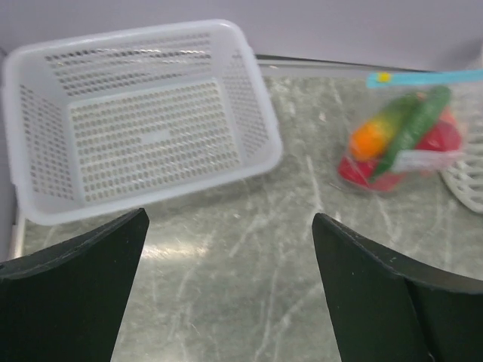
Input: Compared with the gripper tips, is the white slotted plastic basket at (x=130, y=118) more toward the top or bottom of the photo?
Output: top
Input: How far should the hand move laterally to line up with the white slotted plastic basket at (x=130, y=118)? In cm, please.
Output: 19.2 centimetres to the left
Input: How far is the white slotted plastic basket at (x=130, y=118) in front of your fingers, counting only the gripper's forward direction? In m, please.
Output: 0.332 metres
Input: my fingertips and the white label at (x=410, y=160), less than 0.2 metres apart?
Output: no
